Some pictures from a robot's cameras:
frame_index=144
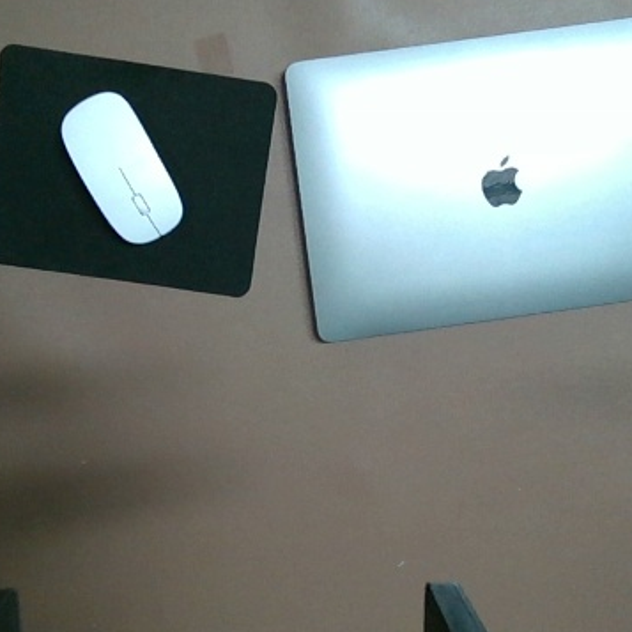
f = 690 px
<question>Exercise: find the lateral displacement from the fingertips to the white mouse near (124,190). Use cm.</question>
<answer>left: 9.5</answer>
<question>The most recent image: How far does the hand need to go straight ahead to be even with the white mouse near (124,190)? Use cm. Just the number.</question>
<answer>34.7</answer>
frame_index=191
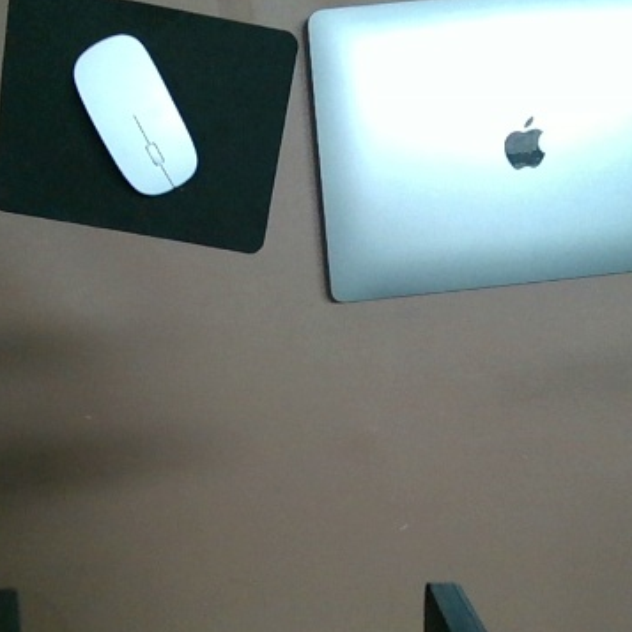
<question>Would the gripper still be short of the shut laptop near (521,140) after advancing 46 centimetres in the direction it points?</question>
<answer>nope</answer>
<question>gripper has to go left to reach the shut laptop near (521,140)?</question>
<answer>nope</answer>
